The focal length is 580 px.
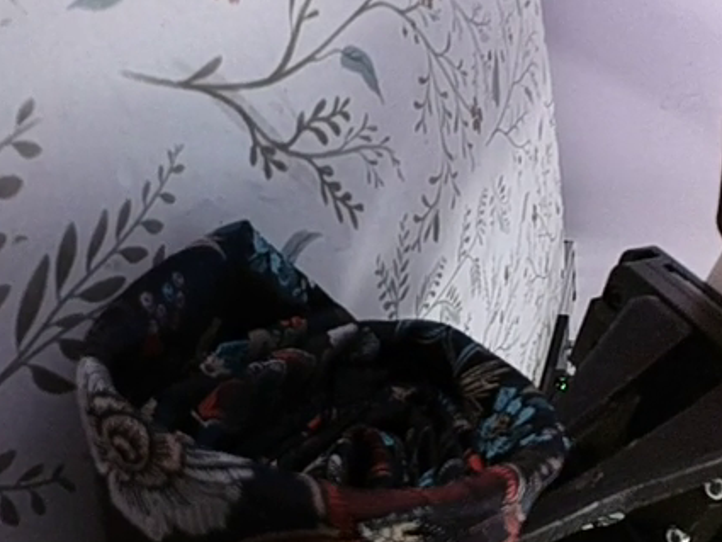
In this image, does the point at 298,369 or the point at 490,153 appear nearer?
the point at 298,369

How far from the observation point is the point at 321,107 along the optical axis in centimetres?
14.4

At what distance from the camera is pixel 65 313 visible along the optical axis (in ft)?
0.262

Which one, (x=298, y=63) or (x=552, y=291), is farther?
(x=552, y=291)

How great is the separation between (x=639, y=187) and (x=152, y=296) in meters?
0.597

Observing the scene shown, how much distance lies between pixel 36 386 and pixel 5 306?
0.043ft

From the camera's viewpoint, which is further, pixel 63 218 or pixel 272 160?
pixel 272 160

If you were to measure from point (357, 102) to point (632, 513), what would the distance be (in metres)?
0.139

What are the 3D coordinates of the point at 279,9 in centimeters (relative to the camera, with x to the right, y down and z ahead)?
(-1.8, -6.1, 12.5)

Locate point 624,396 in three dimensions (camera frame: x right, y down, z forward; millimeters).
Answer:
(64, 30, 129)

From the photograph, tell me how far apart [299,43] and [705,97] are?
0.517 m

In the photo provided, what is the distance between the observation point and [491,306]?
308 millimetres

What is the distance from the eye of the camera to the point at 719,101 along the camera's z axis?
48.5 cm

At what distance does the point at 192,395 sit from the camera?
82 mm

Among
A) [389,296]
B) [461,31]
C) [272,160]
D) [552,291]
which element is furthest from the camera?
[552,291]

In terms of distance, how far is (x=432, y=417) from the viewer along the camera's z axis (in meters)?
0.094

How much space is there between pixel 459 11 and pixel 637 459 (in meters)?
0.208

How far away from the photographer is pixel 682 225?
22.59 inches

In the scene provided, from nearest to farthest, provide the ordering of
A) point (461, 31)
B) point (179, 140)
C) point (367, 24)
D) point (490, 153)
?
point (179, 140) → point (367, 24) → point (461, 31) → point (490, 153)

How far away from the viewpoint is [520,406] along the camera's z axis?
0.285ft

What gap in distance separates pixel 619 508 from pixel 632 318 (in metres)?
0.050

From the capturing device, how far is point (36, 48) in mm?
72

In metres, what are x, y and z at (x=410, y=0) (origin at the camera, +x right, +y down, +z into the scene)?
(0.019, -0.098, 0.194)
